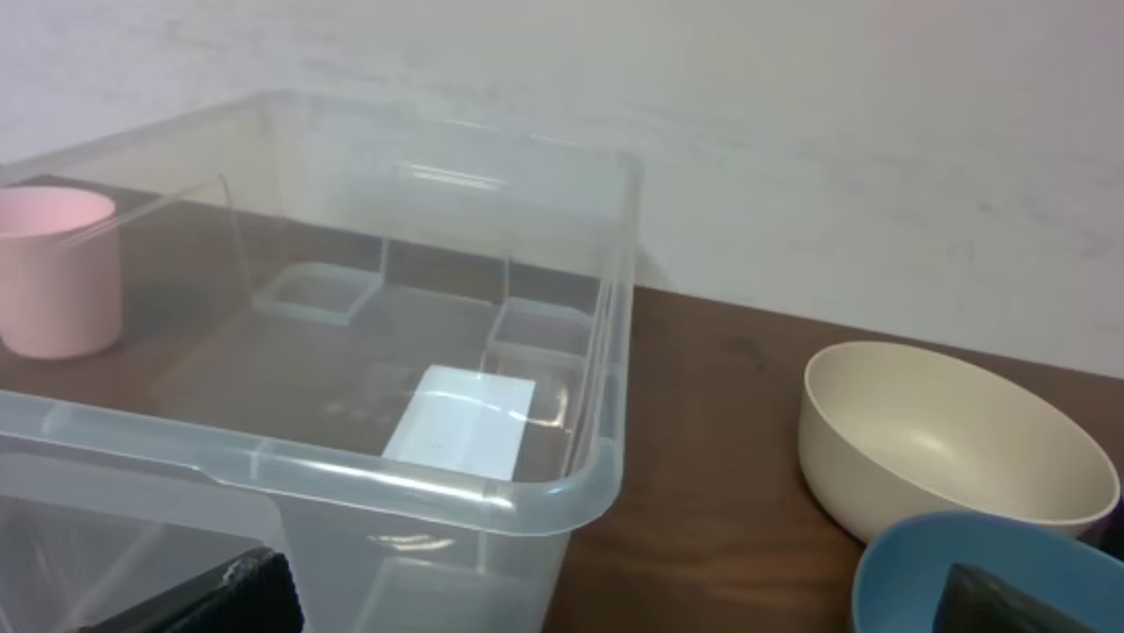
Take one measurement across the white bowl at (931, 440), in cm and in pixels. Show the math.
True size ≈ 16.2 cm
Edges: (798, 444), (1085, 433)
Apparent size = sqrt((1085 - 798)^2 + (444 - 433)^2) = 287 px
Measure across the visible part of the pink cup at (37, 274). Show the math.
True size ≈ 7.2 cm
Edges: (37, 188), (37, 357)
Apparent size = 357 - 188 = 169 px
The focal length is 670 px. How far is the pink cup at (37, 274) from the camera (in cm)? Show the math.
Distance = focal length * true size / apparent size = 670 * 7.2 / 169 = 28.5 cm
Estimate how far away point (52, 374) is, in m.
0.30
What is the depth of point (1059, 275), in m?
0.59
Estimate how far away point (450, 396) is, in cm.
42.4
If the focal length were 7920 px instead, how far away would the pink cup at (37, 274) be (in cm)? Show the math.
Distance = focal length * true size / apparent size = 7920 * 7.2 / 169 = 337.4 cm
